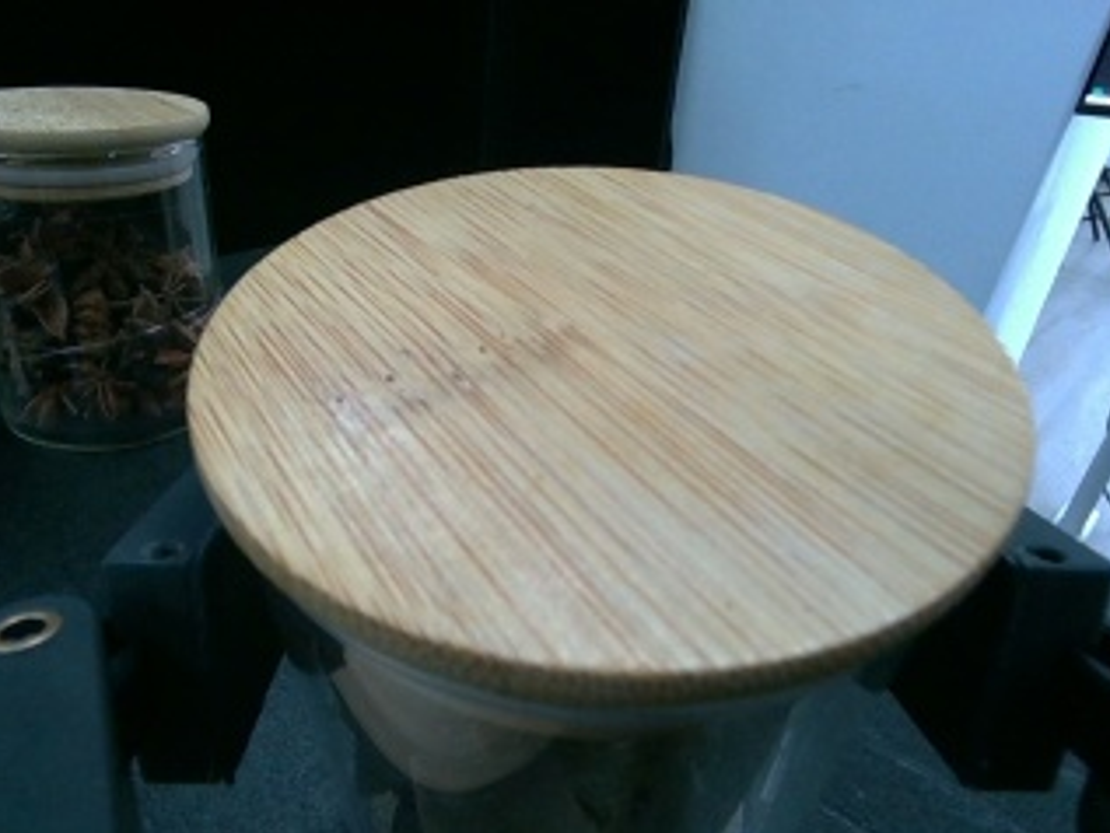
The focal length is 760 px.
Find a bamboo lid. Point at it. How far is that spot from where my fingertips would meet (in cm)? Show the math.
Where the fingertips would meet: at (555, 477), depth ≈ 11.2 cm
Bamboo lid: at (611, 421), depth ≈ 6.8 cm
Forward = object depth - fingertip depth = 6.8 - 11.2 = -4.4 cm
Right of the fingertips ≈ 0.1 cm
Down from the fingertips ≈ -0.8 cm
Distance = √(forward² + right² + down²) = √((-4.4)² + 0.1² + (-0.8)²) = 4.5 cm
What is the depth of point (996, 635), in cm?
7.1
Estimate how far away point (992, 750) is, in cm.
7.4
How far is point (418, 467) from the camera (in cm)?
6.4
